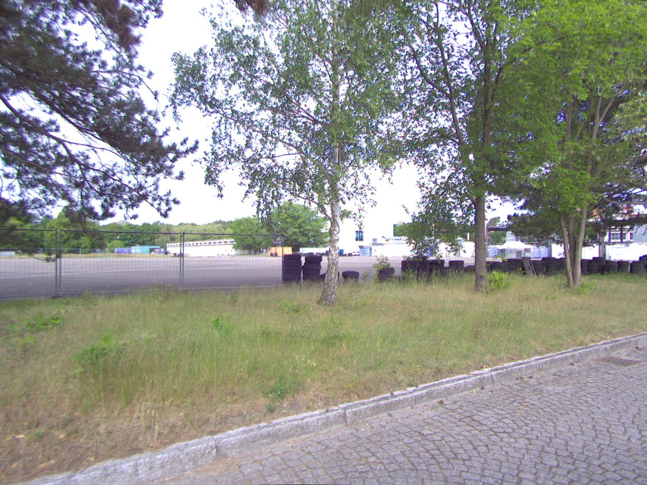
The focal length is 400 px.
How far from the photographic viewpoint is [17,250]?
918 cm

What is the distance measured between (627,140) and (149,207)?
1322 centimetres

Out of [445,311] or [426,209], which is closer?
[445,311]

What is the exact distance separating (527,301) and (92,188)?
10.8 metres

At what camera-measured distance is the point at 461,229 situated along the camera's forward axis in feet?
42.2

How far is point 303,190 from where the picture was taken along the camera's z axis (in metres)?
9.14

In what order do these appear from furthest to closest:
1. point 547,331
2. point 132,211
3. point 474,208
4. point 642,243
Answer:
point 642,243 > point 474,208 > point 132,211 > point 547,331

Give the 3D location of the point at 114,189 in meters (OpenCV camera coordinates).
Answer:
(-5.16, -1.26, 9.56)

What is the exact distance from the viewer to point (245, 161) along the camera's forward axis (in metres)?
9.91

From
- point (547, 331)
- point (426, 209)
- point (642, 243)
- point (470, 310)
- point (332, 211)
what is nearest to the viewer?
point (547, 331)

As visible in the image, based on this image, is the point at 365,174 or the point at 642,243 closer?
the point at 365,174

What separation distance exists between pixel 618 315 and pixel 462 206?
5438mm

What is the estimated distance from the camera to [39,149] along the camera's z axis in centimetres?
822

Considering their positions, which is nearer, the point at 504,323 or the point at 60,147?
the point at 504,323

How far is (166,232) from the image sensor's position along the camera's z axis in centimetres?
1285

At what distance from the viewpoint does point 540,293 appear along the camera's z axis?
10842 mm

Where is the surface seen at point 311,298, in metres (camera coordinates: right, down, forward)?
(-0.29, 1.30, 9.64)

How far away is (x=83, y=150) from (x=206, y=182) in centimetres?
290

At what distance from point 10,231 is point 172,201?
3.92m

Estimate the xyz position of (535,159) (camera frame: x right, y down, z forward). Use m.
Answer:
(5.62, -2.11, 10.92)

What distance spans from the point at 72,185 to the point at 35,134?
1307 mm

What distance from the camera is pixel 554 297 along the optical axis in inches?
410

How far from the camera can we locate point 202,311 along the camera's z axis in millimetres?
7599
